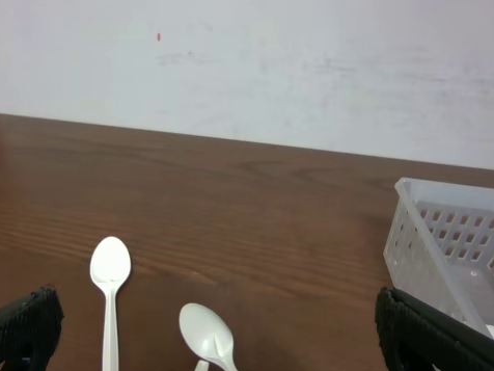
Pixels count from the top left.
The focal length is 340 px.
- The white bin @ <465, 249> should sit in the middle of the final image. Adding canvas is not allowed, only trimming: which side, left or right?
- Left
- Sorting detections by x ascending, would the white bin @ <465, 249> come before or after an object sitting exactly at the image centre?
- After
